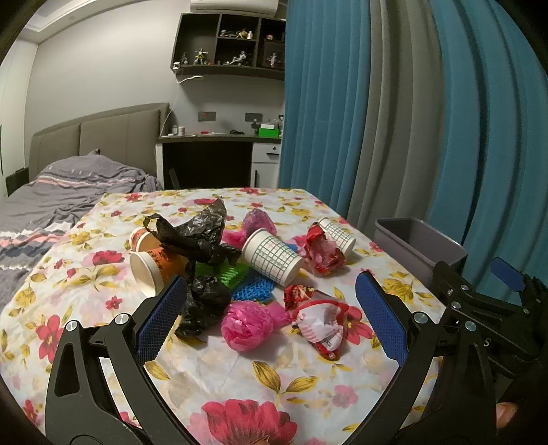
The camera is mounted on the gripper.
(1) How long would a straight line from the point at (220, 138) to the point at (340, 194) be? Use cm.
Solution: About 99.3 cm.
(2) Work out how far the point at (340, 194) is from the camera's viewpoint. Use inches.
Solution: About 31.4 in.
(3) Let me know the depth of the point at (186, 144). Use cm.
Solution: About 154.8 cm.
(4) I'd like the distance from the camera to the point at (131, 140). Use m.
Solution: About 1.379 m.
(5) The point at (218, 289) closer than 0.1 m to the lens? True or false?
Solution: False.
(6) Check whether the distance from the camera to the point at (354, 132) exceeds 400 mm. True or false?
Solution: True.
